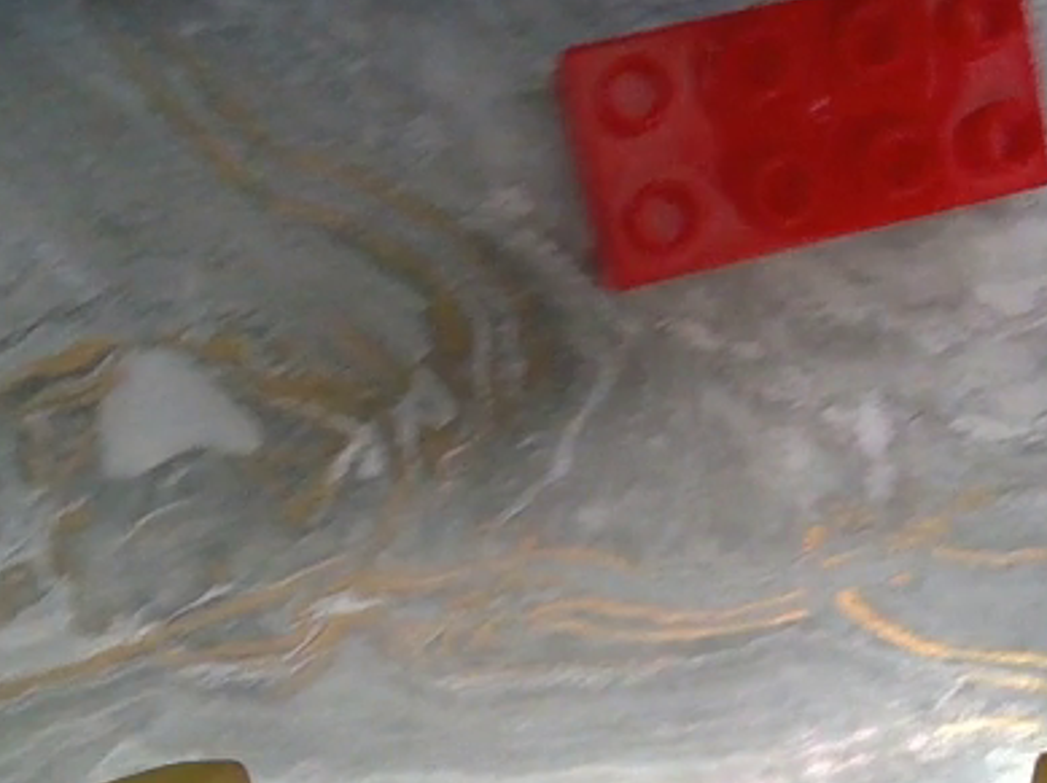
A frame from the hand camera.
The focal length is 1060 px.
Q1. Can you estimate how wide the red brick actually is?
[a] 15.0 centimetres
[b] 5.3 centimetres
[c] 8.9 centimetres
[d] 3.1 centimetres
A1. [d] 3.1 centimetres

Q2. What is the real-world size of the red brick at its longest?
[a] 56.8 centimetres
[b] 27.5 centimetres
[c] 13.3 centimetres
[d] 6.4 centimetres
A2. [d] 6.4 centimetres

